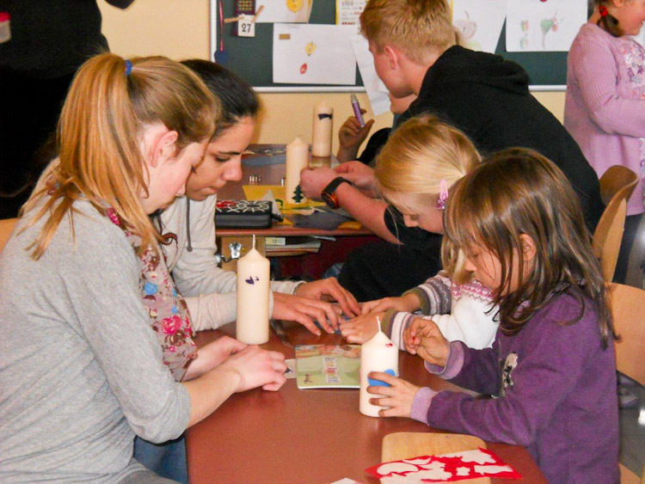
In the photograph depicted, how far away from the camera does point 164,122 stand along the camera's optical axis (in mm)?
1242

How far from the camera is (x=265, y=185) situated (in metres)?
2.86

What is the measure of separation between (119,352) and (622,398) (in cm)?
228

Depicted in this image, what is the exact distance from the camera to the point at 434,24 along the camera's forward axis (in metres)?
2.39

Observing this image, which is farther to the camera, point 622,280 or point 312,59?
point 312,59

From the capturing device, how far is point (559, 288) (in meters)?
1.31

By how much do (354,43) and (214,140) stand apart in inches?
99.6

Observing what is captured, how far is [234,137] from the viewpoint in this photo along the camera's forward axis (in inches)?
69.7

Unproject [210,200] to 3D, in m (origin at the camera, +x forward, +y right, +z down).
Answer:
(1.91, -0.28, -0.10)

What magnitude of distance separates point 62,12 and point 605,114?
208cm

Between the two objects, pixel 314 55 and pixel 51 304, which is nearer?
pixel 51 304

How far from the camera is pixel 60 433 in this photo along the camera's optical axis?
3.79ft

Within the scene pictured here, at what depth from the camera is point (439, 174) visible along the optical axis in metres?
1.73

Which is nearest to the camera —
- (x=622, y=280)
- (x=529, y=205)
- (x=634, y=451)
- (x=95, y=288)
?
(x=95, y=288)

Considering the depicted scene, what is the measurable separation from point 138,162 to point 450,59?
130 centimetres

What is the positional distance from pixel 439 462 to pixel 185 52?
3.29 m

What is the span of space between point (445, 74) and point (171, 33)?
213 cm

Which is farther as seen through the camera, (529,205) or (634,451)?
(634,451)

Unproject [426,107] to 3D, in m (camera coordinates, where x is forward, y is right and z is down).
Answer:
(2.18, 0.30, -0.38)

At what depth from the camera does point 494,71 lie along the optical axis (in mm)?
2232

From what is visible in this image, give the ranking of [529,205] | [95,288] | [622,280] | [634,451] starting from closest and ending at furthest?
[95,288] < [529,205] < [634,451] < [622,280]

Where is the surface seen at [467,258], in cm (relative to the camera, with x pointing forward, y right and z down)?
(140, 26, 3)

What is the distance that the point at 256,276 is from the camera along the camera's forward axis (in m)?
1.51
